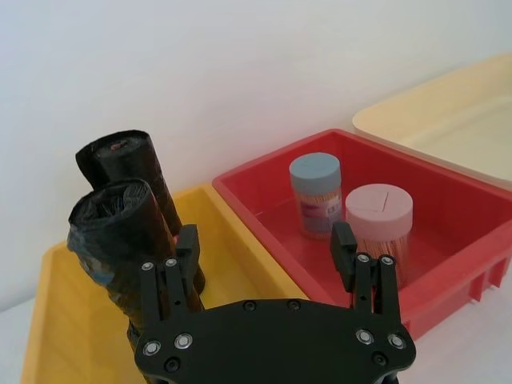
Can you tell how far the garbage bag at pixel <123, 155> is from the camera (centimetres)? 22.5
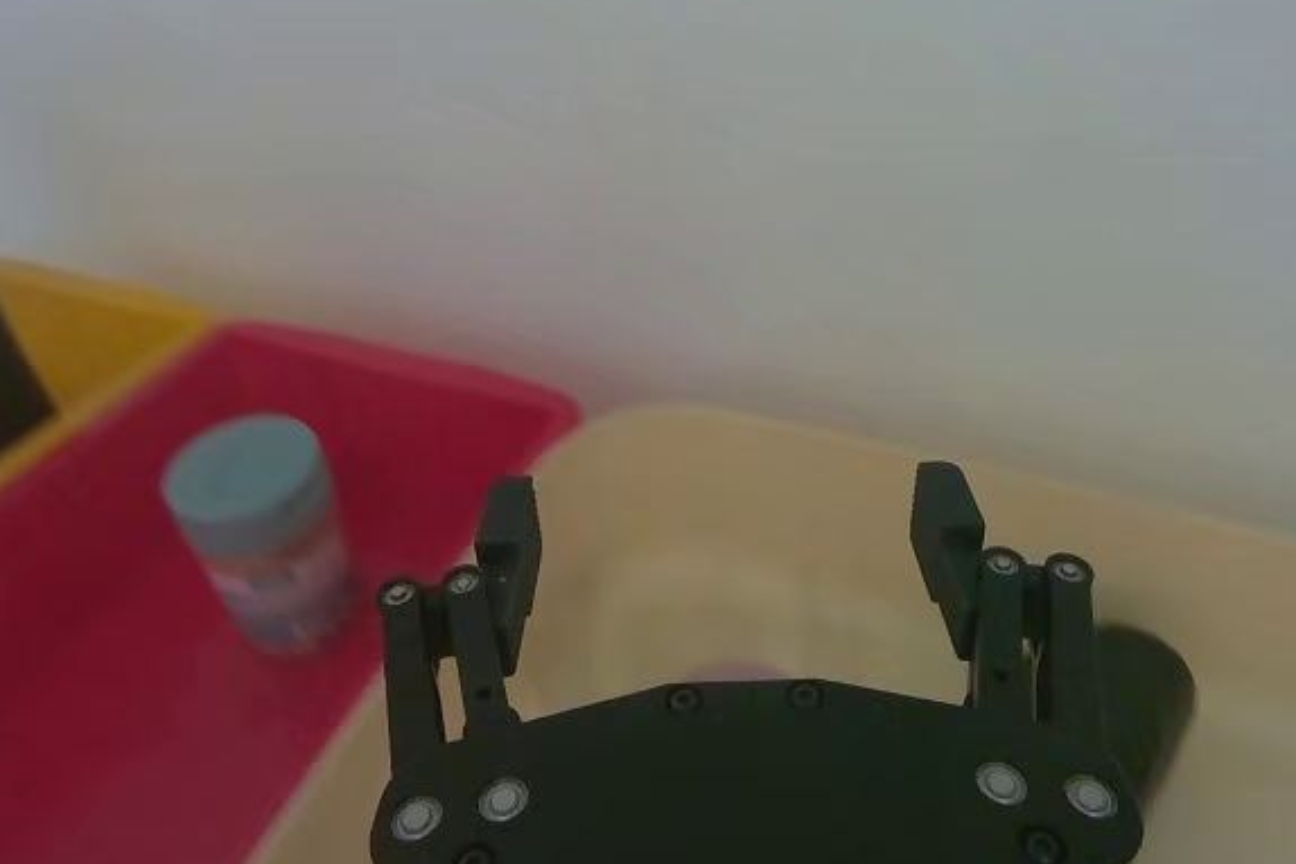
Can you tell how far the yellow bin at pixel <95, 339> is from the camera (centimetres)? 41.2
